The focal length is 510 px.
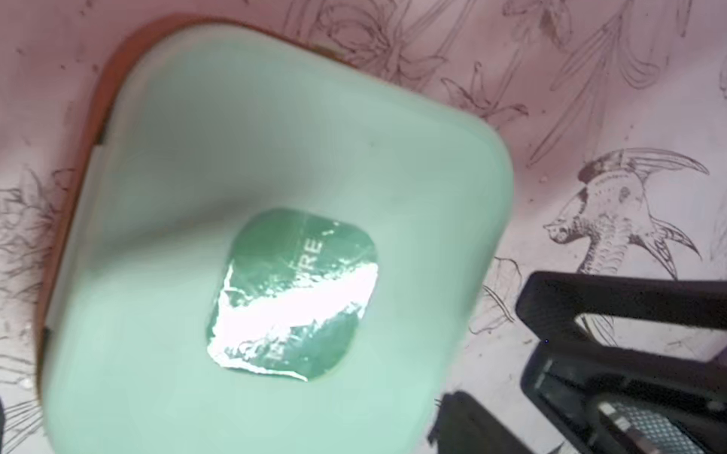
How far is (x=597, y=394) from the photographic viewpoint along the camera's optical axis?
146mm

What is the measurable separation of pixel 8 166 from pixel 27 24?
3.2 cm

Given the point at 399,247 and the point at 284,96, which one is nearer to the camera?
the point at 284,96

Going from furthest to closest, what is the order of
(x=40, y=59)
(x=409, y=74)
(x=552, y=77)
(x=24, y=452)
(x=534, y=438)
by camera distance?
(x=534, y=438) → (x=552, y=77) → (x=409, y=74) → (x=24, y=452) → (x=40, y=59)

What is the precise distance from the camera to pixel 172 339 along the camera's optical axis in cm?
11.4

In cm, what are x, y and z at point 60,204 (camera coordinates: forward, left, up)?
(11.5, 7.6, 0.4)

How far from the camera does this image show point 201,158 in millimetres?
105

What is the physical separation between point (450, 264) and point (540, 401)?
1.44 inches

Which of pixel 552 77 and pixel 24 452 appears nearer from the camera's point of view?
pixel 24 452

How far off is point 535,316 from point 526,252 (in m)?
0.072

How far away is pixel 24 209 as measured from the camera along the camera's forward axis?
109mm

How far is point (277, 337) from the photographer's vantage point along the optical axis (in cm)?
12.9

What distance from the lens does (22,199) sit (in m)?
0.108

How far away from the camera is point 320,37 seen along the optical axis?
14.5 centimetres

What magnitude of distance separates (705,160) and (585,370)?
0.724 feet

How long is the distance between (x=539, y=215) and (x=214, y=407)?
0.548 feet

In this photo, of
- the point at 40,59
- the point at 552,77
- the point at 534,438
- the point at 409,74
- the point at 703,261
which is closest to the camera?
the point at 40,59

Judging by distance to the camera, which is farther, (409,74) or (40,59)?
(409,74)

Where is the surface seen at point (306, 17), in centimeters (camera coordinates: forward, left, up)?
(13.9, 1.6, 5.6)

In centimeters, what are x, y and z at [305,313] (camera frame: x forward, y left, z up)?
(13.0, 1.6, -2.0)

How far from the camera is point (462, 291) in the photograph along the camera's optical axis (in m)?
0.153

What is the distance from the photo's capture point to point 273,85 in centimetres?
10.7

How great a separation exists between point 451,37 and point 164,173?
0.115m
